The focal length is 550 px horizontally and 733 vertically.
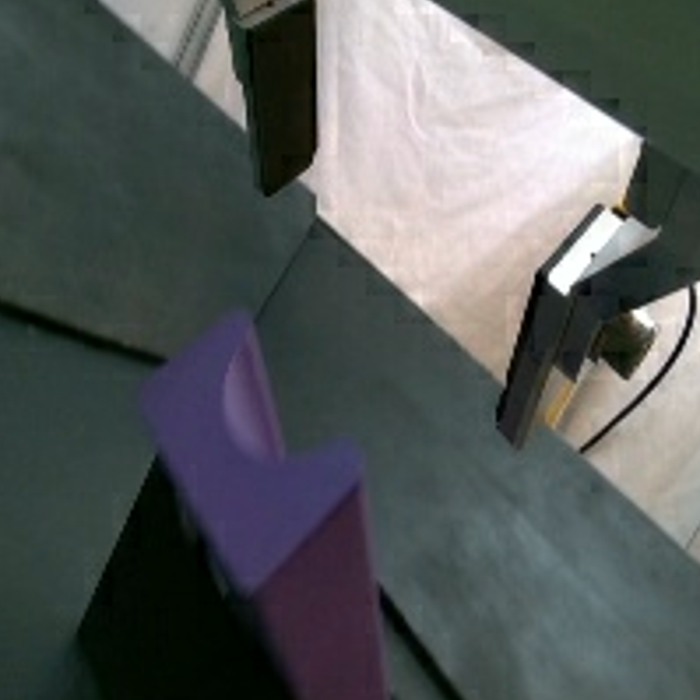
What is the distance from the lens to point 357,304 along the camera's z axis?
1.874ft

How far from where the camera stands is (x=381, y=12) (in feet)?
2.48

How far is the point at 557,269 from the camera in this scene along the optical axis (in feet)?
0.37

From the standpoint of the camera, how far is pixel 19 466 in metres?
0.26

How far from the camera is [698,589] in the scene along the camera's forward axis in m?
0.39

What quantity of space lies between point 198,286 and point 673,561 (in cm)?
42.2

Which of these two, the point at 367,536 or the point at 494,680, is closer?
the point at 367,536

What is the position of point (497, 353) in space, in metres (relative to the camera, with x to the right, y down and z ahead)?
(0.158, 0.003, 0.587)

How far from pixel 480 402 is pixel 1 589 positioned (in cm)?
38.4

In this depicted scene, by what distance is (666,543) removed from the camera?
416 millimetres

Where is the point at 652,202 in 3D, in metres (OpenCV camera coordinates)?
(0.051, -0.019, 0.093)

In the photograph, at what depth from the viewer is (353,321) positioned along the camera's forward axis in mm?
556

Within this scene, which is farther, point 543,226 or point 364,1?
point 364,1

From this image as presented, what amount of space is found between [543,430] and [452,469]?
3.58 inches

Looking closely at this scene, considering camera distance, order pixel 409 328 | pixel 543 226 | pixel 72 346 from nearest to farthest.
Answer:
1. pixel 72 346
2. pixel 409 328
3. pixel 543 226

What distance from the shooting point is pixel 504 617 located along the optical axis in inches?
14.94

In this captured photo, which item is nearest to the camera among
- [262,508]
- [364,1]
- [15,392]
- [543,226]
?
[262,508]

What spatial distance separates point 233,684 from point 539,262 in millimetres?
496

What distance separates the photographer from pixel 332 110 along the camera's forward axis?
77.0cm

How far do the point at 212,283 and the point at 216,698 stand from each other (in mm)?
371

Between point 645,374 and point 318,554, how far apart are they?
51.0 centimetres

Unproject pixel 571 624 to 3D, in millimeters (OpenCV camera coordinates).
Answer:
(156, 145, 377)

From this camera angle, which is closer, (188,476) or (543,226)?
(188,476)
